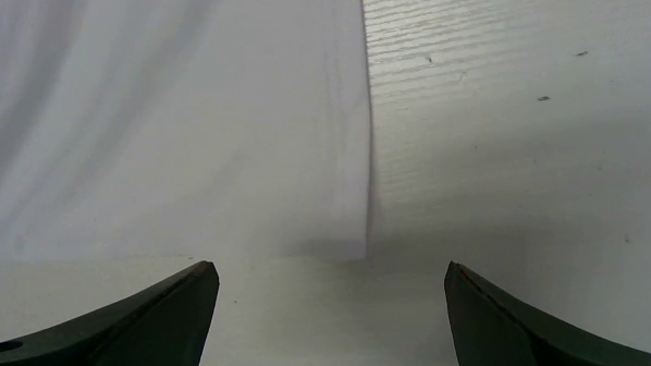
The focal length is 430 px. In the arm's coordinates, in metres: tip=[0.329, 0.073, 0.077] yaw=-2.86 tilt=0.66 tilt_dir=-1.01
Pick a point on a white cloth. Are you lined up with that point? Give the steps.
White cloth: pixel (185, 113)
Where the gripper would land, going straight down: (364, 225)
Offset right in the image: about -0.093 m
Offset up in the image: about 0.053 m
Image right, in the arm's axes = (cos(yaw), sin(yaw)) = (cos(-2.86), sin(-2.86)) = (-0.961, -0.278)
Image up, in the arm's axes = (-sin(yaw), cos(yaw)) = (0.278, -0.961)
Move = offset right * image right + offset up * image up = -0.093 * (-0.961, -0.278) + 0.053 * (0.278, -0.961) = (0.104, -0.025) m
Goal = tip + move = (0.329, 0.073) + (0.104, -0.025) = (0.433, 0.048) m
Distance to move = sqrt(0.104^2 + (-0.025)^2) = 0.107 m
Lined up (within 0.02 m)? 0.107 >= 0.02, so no
